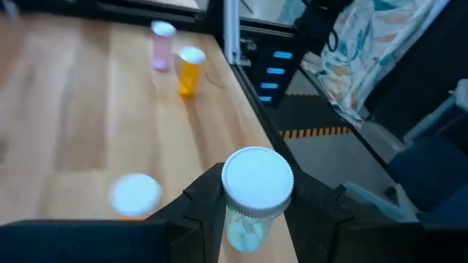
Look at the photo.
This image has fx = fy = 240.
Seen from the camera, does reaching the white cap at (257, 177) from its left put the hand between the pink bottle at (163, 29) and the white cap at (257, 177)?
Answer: yes
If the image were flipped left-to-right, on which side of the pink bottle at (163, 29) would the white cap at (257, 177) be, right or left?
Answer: left
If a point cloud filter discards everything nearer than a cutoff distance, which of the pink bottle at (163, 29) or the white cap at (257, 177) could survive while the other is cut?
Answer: the pink bottle
